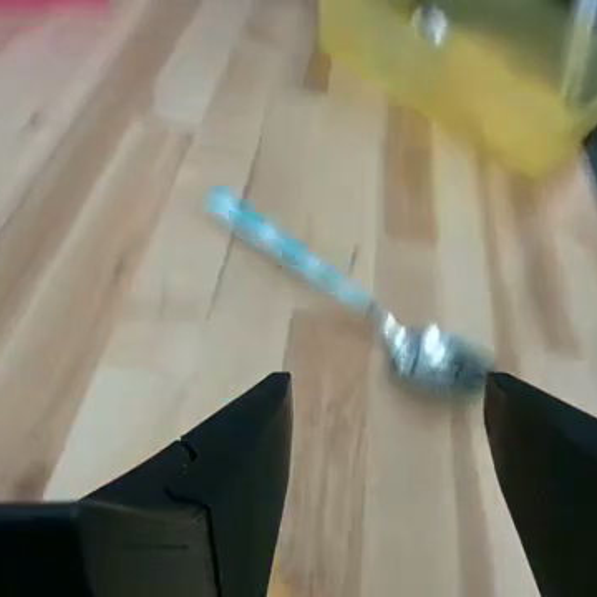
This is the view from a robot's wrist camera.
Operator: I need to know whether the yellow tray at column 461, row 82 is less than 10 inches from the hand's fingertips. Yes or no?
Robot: no
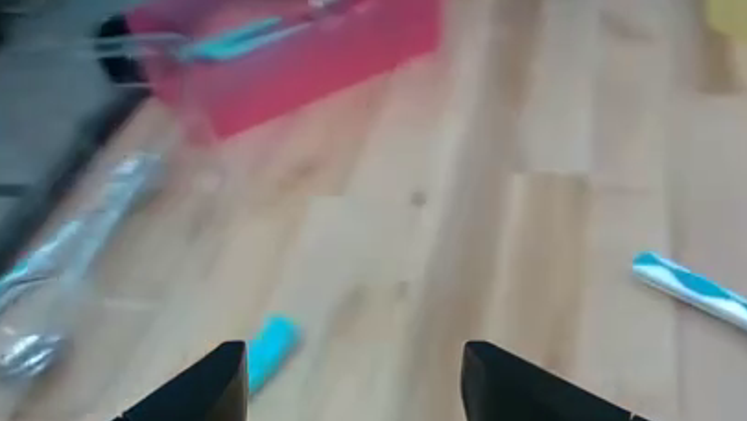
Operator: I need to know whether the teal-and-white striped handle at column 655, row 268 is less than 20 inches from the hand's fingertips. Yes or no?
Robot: yes
